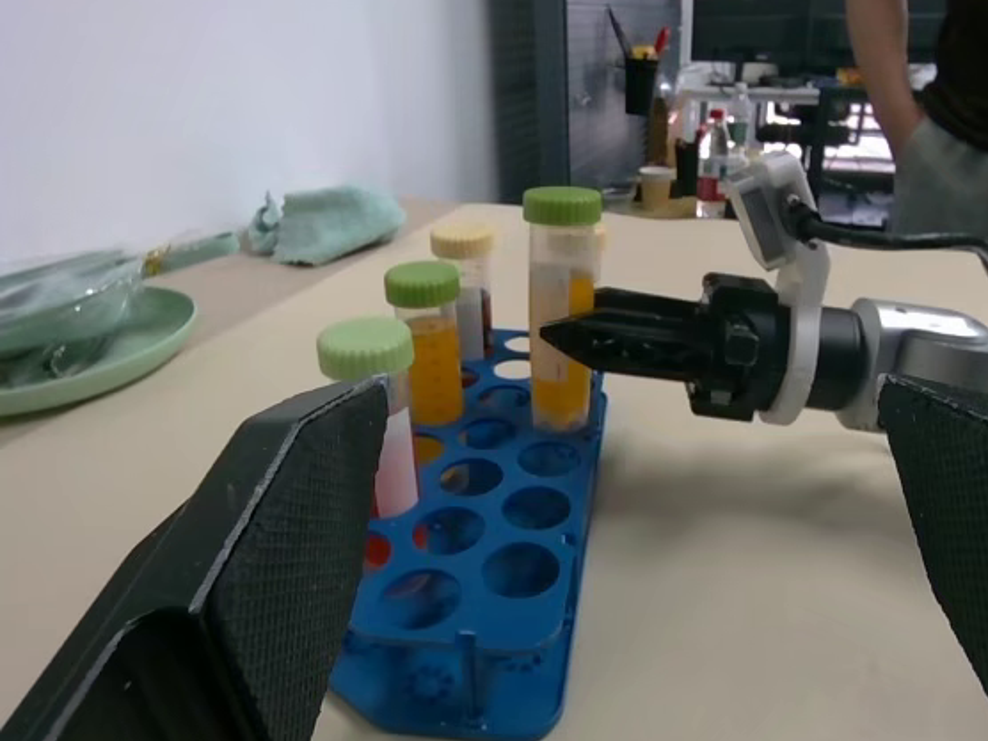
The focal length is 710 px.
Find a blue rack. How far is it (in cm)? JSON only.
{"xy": [455, 651], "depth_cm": 22.2}
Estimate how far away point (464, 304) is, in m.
0.393
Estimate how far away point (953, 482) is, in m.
0.083
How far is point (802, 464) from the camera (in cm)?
38.3
